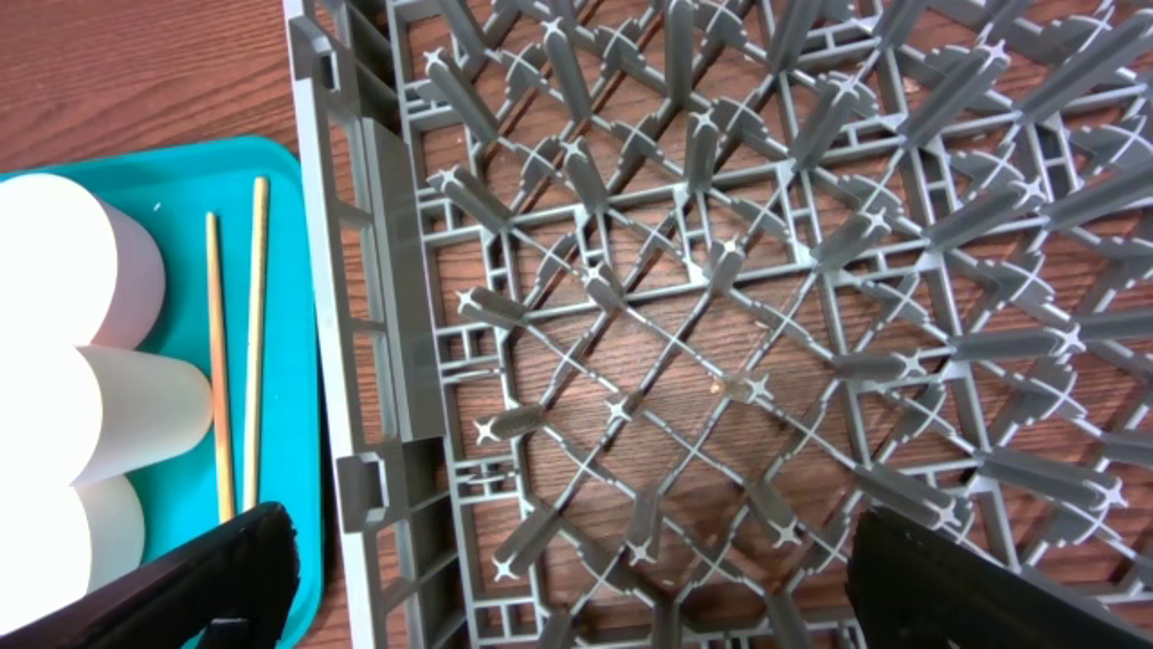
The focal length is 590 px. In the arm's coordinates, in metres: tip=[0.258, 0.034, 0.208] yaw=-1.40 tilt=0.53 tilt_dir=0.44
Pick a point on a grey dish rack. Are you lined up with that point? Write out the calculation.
Grey dish rack: at (898, 109)
Spot straight below the gripper: (635, 423)
Error right in the picture ~ 0.130 m
Error up in the picture ~ 0.157 m
Picture right, in the arm's axes = (cos(yaw), sin(yaw)) = (cos(-1.40), sin(-1.40)) = (0.170, -0.985)
Picture up, in the arm's axes = (-sin(yaw), cos(yaw)) = (0.985, 0.170)
Move = error right * picture right + error up * picture up = 0.130 * (0.170, -0.985) + 0.157 * (0.985, 0.170) = (0.177, -0.101) m
New position = tip + move = (0.258, 0.034) + (0.177, -0.101) = (0.435, -0.067) m
Distance to move = sqrt(0.177**2 + (-0.101)**2) = 0.204 m
Lined up (within 0.02 m)? 0.204 >= 0.02, so no
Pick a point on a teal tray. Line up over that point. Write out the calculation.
Teal tray: at (173, 182)
Spot straight below the gripper: (635, 423)
Error right in the picture ~ -0.298 m
Error up in the picture ~ 0.145 m
Picture right, in the arm's axes = (cos(yaw), sin(yaw)) = (cos(-1.40), sin(-1.40)) = (0.170, -0.985)
Picture up, in the arm's axes = (-sin(yaw), cos(yaw)) = (0.985, 0.170)
Move = error right * picture right + error up * picture up = -0.298 * (0.170, -0.985) + 0.145 * (0.985, 0.170) = (0.092, 0.318) m
New position = tip + move = (0.258, 0.034) + (0.092, 0.318) = (0.350, 0.352) m
Distance to move = sqrt(0.092**2 + 0.318**2) = 0.331 m
Already lined up (within 0.02 m)? 0.331 >= 0.02, so no
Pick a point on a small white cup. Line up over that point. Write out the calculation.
Small white cup: at (81, 267)
Spot straight below the gripper: (635, 423)
Error right in the picture ~ -0.305 m
Error up in the picture ~ 0.081 m
Picture right, in the arm's axes = (cos(yaw), sin(yaw)) = (cos(-1.40), sin(-1.40)) = (0.170, -0.985)
Picture up, in the arm's axes = (-sin(yaw), cos(yaw)) = (0.985, 0.170)
Move = error right * picture right + error up * picture up = -0.305 * (0.170, -0.985) + 0.081 * (0.985, 0.170) = (0.028, 0.314) m
New position = tip + move = (0.258, 0.034) + (0.028, 0.314) = (0.286, 0.348) m
Distance to move = sqrt(0.028**2 + 0.314**2) = 0.315 m
Already lined up (within 0.02 m)? 0.315 >= 0.02, so no
